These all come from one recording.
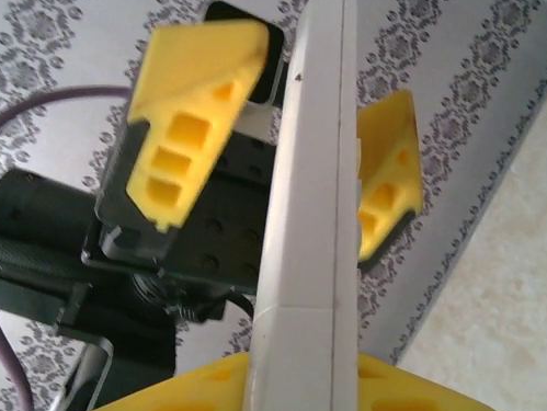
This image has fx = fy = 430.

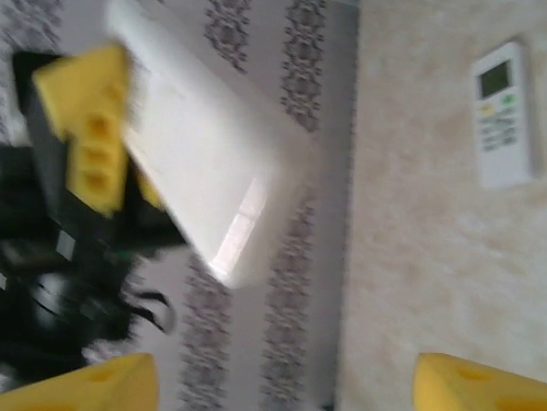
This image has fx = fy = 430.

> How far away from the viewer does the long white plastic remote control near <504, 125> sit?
38.7 cm
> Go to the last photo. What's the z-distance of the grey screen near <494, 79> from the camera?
40.1 cm
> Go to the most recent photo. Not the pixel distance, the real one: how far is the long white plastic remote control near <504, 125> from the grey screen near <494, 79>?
4.8 cm
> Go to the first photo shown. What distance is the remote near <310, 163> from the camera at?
8.1 cm
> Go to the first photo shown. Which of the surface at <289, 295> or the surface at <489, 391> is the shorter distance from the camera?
the surface at <289, 295>
